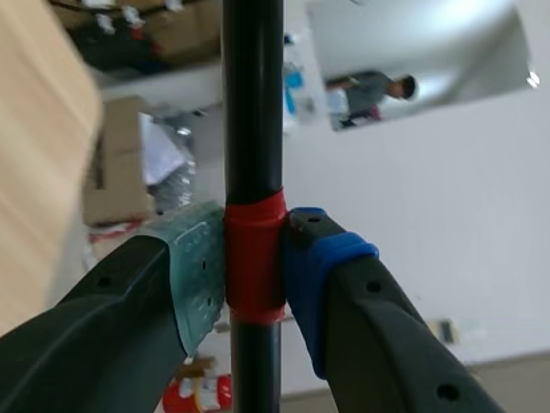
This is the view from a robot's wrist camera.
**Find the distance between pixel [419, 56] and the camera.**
Around 2.33 m.

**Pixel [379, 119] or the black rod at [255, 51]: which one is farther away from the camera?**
Pixel [379, 119].

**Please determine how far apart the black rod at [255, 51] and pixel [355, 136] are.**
Around 2.34 m.

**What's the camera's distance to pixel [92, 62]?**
Around 2.19 m.

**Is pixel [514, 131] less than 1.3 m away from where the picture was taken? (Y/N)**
N.

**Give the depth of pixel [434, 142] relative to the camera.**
Around 2.32 m.

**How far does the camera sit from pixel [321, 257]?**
Around 0.10 m.

